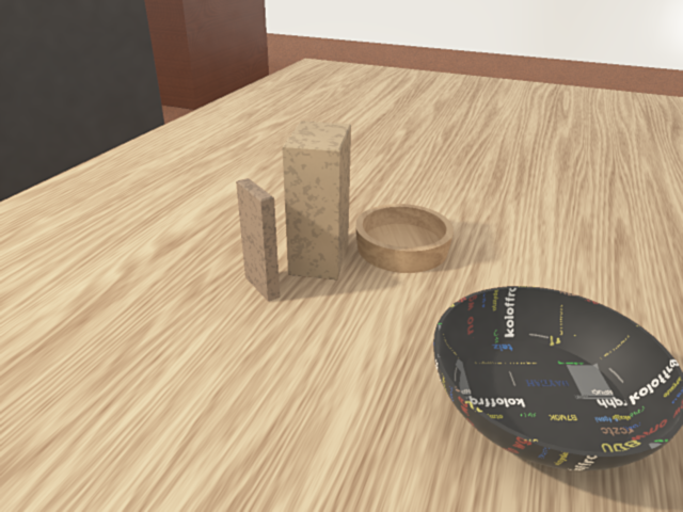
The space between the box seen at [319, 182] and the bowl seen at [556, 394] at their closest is 7.8 centimeters.
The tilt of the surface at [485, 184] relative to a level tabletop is 0°.
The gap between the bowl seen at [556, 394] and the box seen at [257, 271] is 9.2 centimeters.
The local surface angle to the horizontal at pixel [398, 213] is 85°.
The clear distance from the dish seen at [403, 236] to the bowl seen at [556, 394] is 6.1 centimeters.
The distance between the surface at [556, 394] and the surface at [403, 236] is 14.6 centimeters.
